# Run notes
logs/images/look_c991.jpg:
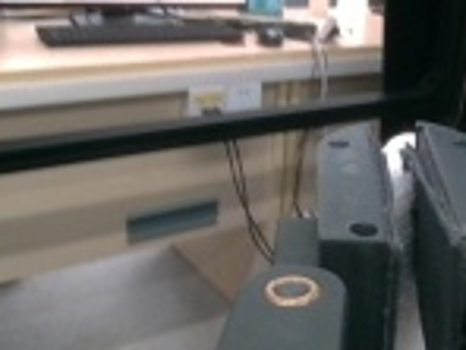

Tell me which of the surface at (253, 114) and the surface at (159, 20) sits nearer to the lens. Depth-wise, of the surface at (253, 114) and the surface at (159, 20), the nearer is the surface at (253, 114).
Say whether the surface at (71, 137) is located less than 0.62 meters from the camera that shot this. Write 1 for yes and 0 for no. 0
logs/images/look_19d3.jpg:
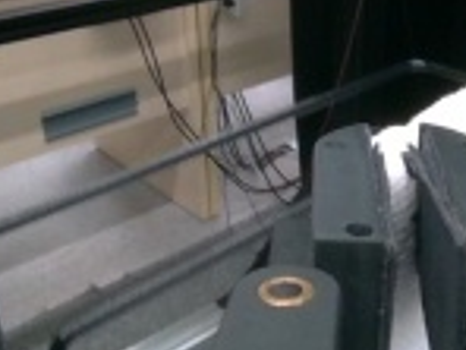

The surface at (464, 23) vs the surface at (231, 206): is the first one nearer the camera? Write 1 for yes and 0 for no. 1
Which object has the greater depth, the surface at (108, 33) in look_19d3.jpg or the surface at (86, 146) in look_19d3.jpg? Comparing the surface at (86, 146) in look_19d3.jpg and the surface at (108, 33) in look_19d3.jpg, the more distant object is the surface at (86, 146) in look_19d3.jpg.
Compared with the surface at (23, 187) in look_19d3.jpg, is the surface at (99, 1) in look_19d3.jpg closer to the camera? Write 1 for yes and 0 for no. 1
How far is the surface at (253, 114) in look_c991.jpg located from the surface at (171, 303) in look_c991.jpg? Measured point to point, the surface at (253, 114) in look_c991.jpg and the surface at (171, 303) in look_c991.jpg are 0.91 meters apart.
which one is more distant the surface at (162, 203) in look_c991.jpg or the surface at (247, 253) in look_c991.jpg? Comparing how far the surface at (162, 203) in look_c991.jpg and the surface at (247, 253) in look_c991.jpg are from the camera, the farther is the surface at (247, 253) in look_c991.jpg.
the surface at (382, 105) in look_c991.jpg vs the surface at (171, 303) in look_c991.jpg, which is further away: Comparing the surface at (171, 303) in look_c991.jpg and the surface at (382, 105) in look_c991.jpg, the more distant object is the surface at (171, 303) in look_c991.jpg.
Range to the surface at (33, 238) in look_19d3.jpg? The range from the camera to the surface at (33, 238) in look_19d3.jpg is 1.77 meters.
